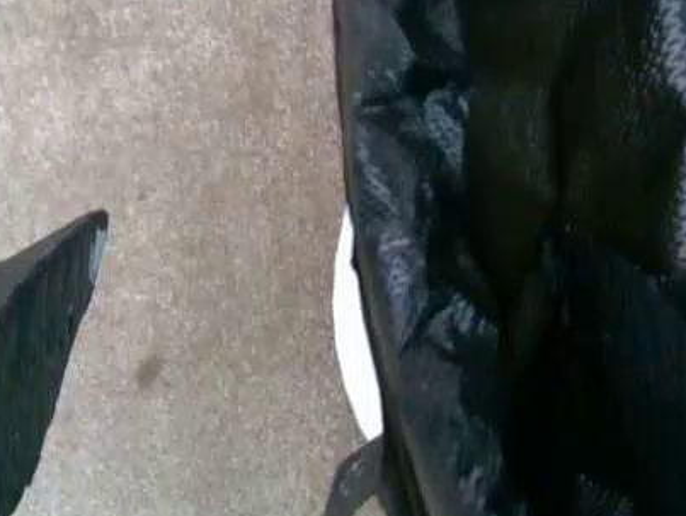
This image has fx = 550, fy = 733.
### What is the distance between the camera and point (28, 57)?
0.355 m.

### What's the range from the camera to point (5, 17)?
0.356 m.

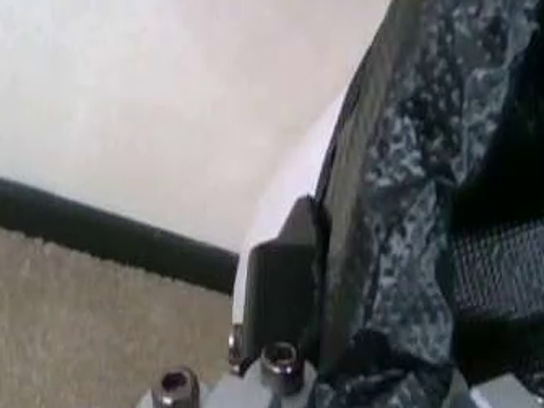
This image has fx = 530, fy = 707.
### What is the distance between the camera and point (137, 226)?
0.563 m.

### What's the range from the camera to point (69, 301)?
0.536 m.

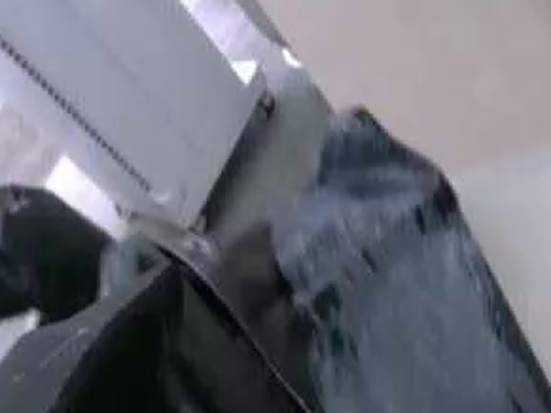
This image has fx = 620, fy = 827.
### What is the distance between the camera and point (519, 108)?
0.615 m.

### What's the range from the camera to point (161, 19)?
1.378 m.

